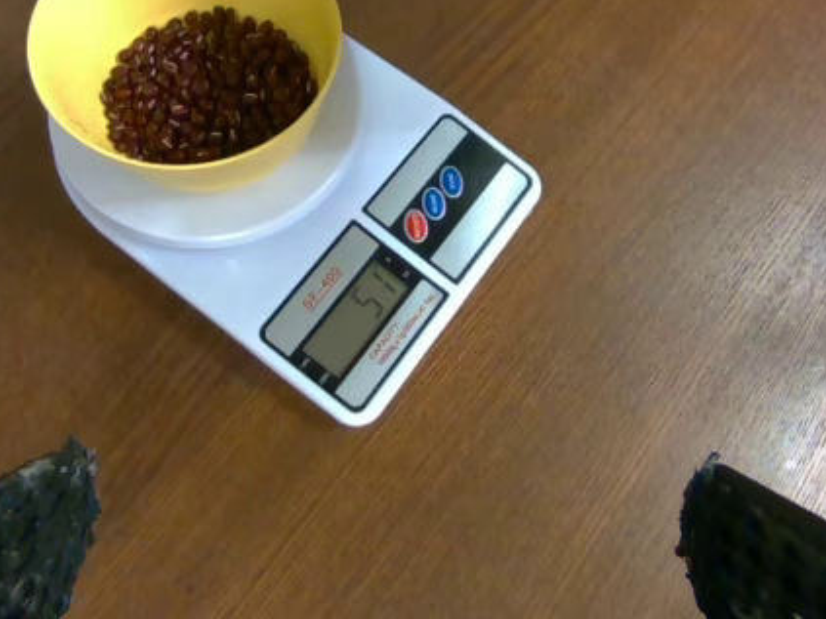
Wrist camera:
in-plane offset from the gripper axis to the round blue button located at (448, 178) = right: 2.4 cm, down: 2.3 cm
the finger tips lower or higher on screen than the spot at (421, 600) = higher
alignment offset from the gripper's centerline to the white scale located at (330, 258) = left: 3.0 cm, down: 4.9 cm
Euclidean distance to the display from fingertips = 19.2 cm
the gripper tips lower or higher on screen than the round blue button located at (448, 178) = lower
